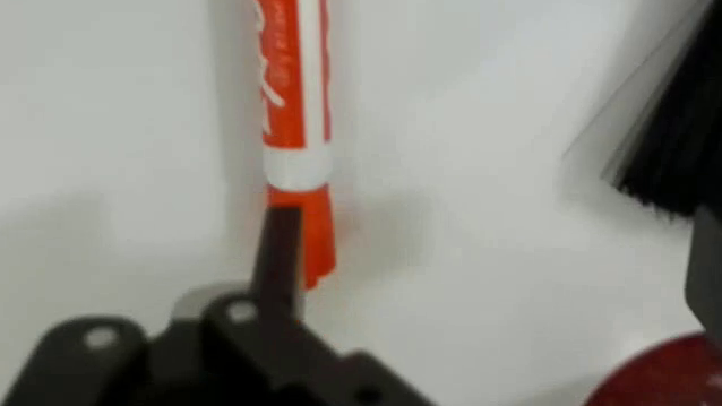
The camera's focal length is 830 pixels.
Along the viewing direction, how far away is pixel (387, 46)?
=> ~0.202m
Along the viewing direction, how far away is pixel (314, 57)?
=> ~0.189m
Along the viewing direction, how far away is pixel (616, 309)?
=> ~0.231m
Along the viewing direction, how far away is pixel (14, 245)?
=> ~0.213m
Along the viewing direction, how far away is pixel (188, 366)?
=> ~0.115m
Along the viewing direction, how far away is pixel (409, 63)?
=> ~0.204m
